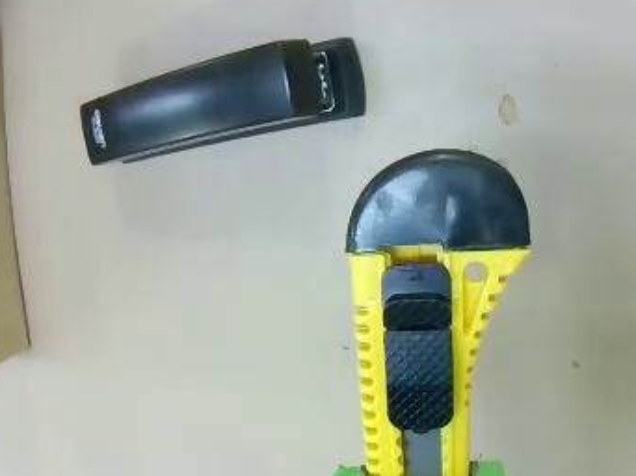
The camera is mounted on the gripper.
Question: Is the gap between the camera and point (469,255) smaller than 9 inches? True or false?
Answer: True

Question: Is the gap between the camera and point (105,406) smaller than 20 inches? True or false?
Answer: True

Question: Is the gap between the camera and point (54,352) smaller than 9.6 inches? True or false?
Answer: False

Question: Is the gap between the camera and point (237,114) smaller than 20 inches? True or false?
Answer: True

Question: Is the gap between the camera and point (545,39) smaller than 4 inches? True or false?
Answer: False

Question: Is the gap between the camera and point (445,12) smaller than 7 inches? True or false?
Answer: False

